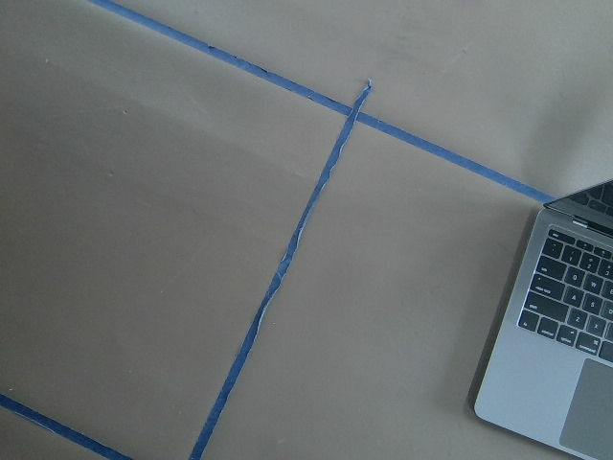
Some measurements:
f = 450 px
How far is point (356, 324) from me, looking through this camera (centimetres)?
Approx. 42.9cm.
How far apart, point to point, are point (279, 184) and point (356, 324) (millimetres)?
Approx. 157mm.
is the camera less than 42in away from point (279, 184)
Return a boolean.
True
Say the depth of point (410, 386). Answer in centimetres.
Approx. 42.3cm.
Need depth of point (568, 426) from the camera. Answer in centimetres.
Approx. 41.6cm.
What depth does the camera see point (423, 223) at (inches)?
Approx. 17.4in.
